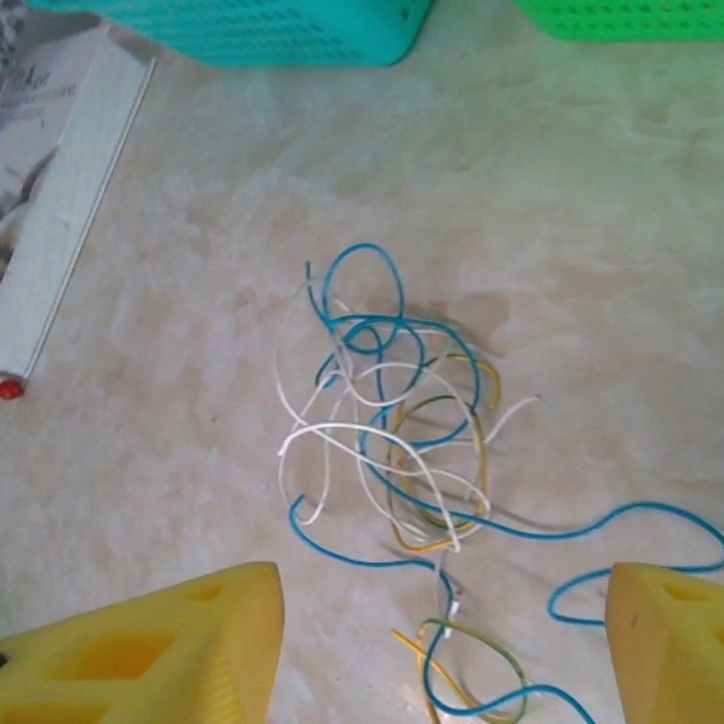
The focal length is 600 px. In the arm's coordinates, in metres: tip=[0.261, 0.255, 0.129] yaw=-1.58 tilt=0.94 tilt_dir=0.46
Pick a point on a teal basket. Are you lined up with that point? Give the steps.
Teal basket: at (216, 30)
Where the gripper would land, going straight down: (639, 587)
Gap right in the image ≈ -0.179 m
Gap up in the image ≈ 0.287 m
Image right, in the arm's axes = (cos(yaw), sin(yaw)) = (cos(-1.58), sin(-1.58)) = (-0.009, -1.000)
Image up, in the arm's axes = (-sin(yaw), cos(yaw)) = (1.000, -0.009)
Move = gap right × image right + gap up × image up = -0.179 × (-0.009, -1.000) + 0.287 × (1.000, -0.009) = (0.289, 0.176) m
Goal = tip + move = (0.261, 0.255) + (0.289, 0.176) = (0.550, 0.431) m
Length of the move = √(0.289² + 0.176²) = 0.338 m
Lined up (within 0.02 m)? 0.338 ≥ 0.02, so no
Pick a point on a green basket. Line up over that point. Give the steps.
Green basket: at (650, 21)
Where the gripper would land, going straight down: (639, 587)
Gap right in the image ≈ 0.034 m
Gap up in the image ≈ 0.195 m
Image right, in the arm's axes = (cos(yaw), sin(yaw)) = (cos(-1.58), sin(-1.58)) = (-0.009, -1.000)
Image up, in the arm's axes = (-sin(yaw), cos(yaw)) = (1.000, -0.009)
Move = gap right × image right + gap up × image up = 0.034 × (-0.009, -1.000) + 0.195 × (1.000, -0.009) = (0.195, -0.036) m
Goal = tip + move = (0.261, 0.255) + (0.195, -0.036) = (0.456, 0.219) m
Length of the move = √(0.195² + (-0.036)²) = 0.198 m
Already lined up (within 0.02 m)? 0.198 ≥ 0.02, so no
